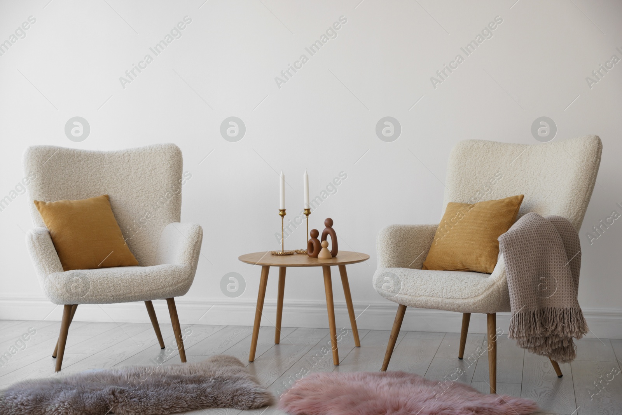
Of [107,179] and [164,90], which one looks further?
[164,90]

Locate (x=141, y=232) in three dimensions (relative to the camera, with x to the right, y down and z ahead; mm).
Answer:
(-794, 117, 2430)

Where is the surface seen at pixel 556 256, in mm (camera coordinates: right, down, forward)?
(803, 159, 1696)

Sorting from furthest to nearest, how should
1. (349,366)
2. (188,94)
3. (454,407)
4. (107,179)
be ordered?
(188,94)
(107,179)
(349,366)
(454,407)

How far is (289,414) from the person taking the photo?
5.19ft

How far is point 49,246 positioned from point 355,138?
5.03 ft

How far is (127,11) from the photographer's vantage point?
2.99 meters

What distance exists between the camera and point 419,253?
2.13 m

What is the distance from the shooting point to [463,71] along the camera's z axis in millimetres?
2605

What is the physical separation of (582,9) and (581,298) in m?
1.38

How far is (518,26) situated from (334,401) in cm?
201

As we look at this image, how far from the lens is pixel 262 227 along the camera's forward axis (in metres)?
2.85

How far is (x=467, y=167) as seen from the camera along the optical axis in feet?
7.51

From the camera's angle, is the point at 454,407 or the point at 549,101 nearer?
the point at 454,407

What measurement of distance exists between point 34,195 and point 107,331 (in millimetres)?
867

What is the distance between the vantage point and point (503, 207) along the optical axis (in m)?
2.02

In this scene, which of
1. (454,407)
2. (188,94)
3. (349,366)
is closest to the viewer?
(454,407)

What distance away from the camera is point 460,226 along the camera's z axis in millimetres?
2068

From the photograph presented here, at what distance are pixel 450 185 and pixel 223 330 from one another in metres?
1.40

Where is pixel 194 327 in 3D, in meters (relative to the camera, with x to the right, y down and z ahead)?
(-0.64, 0.66, 2.85)

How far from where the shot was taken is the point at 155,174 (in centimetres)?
248

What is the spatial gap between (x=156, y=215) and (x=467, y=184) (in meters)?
1.43
